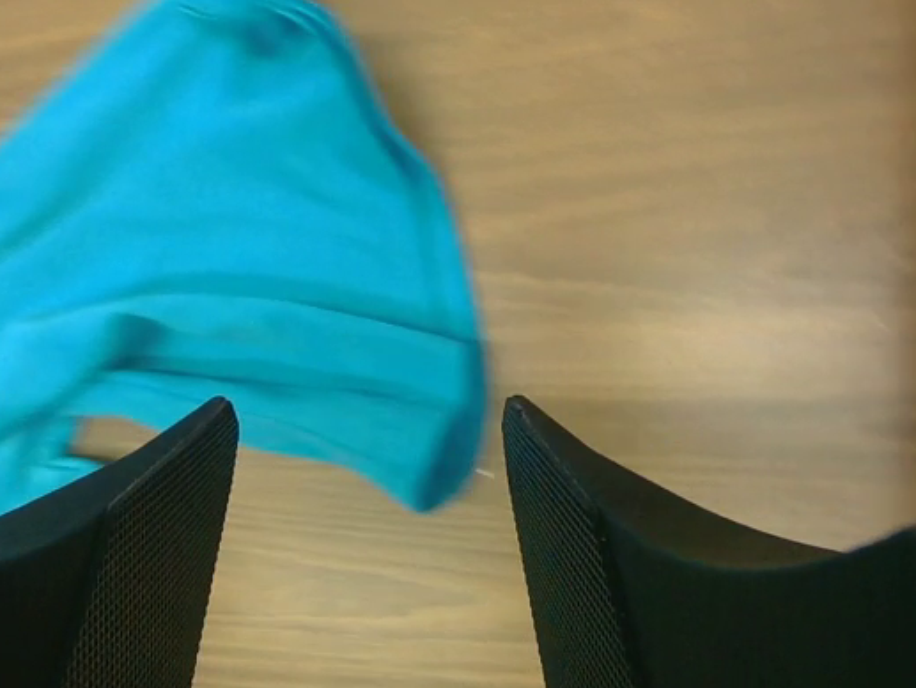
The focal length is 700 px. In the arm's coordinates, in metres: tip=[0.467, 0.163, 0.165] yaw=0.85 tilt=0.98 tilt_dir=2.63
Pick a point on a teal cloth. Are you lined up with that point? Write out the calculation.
Teal cloth: at (208, 220)
Spot straight below the gripper: (485, 395)
Error right in the picture: about -0.129 m
Error up in the picture: about 0.082 m
Picture right, in the arm's axes = (cos(yaw), sin(yaw)) = (cos(0.85), sin(0.85)) = (0.660, 0.751)
Picture up, in the arm's axes = (-sin(yaw), cos(yaw)) = (-0.751, 0.660)
Move = error right * picture right + error up * picture up = -0.129 * (0.660, 0.751) + 0.082 * (-0.751, 0.660) = (-0.147, -0.043) m
Goal = tip + move = (0.467, 0.163) + (-0.147, -0.043) = (0.320, 0.120) m
Distance to move = sqrt((-0.147)^2 + (-0.043)^2) = 0.153 m
Lined up (within 0.02 m)? 0.153 >= 0.02, so no
